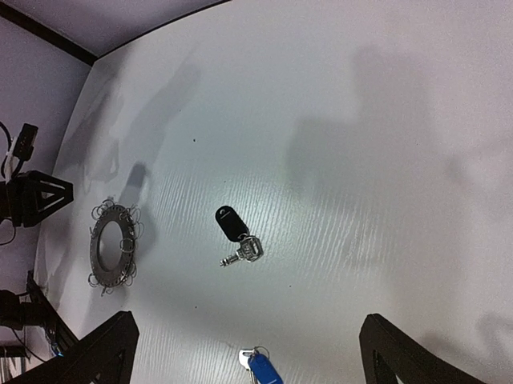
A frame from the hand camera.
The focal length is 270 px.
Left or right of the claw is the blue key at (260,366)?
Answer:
right
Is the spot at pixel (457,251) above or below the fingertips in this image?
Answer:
above
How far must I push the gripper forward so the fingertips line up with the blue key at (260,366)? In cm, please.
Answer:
8.0
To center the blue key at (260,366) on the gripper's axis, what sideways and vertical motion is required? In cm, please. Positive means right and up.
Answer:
(1.1, -17.6)
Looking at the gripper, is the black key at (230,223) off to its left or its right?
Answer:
left
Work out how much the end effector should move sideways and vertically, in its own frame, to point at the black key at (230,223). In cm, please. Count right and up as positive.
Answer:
(-2.2, -7.2)
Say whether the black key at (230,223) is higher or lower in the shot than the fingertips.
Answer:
higher
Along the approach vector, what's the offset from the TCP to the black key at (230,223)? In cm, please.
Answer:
19.3
